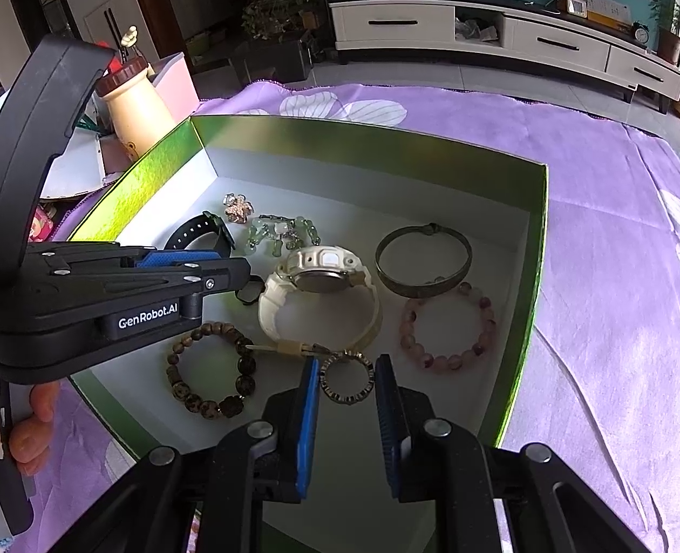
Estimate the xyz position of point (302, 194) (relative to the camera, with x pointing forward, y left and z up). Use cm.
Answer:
(26.3, 3.1, 6.7)

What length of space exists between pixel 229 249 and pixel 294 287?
0.233 ft

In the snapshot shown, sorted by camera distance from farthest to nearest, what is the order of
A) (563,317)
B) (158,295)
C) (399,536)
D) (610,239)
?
(610,239)
(563,317)
(399,536)
(158,295)

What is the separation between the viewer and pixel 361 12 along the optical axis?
48.61 inches

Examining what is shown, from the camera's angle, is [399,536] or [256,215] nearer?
[399,536]

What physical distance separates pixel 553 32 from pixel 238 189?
1.737 m

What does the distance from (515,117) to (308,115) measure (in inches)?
9.24

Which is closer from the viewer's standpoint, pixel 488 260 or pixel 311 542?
pixel 311 542

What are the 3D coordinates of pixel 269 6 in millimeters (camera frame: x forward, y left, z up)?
(1318, 394, 1448)

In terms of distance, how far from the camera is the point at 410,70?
4.575 ft

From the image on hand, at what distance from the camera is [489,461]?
0.219 feet

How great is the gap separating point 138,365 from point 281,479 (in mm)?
183

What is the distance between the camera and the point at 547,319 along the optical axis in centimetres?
17.3

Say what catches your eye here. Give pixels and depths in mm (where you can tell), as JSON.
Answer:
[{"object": "metal bangle", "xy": [423, 260]}, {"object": "brown bead bracelet", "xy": [210, 368]}, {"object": "studded ring", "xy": [346, 377]}, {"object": "tabletop", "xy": [625, 264], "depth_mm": 182}, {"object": "pink bead bracelet", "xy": [450, 329]}]

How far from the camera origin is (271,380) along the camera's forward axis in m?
0.177

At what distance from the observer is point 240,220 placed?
0.829 ft

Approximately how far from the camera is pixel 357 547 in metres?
0.120

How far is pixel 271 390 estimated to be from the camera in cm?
17.4
